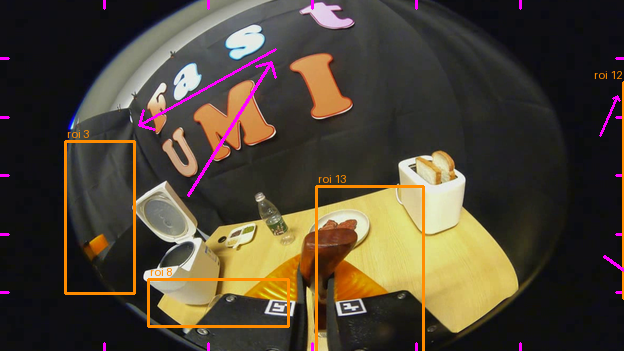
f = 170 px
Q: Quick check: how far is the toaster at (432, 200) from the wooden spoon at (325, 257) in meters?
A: 0.314 m
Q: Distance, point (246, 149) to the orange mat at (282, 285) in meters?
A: 0.630 m
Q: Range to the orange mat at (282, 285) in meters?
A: 0.083 m
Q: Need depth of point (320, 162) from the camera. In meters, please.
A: 0.606 m
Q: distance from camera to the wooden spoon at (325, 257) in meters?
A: 0.085 m
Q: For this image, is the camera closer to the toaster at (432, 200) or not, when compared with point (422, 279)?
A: No
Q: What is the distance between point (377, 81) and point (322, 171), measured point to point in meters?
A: 0.411 m
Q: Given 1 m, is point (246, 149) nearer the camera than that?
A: Yes
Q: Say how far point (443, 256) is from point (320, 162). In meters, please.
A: 0.503 m
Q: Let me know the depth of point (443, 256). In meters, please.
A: 0.242 m
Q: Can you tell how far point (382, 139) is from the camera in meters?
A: 0.527 m
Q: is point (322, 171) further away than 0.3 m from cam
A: Yes
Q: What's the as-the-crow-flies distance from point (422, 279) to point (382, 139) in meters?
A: 0.475 m
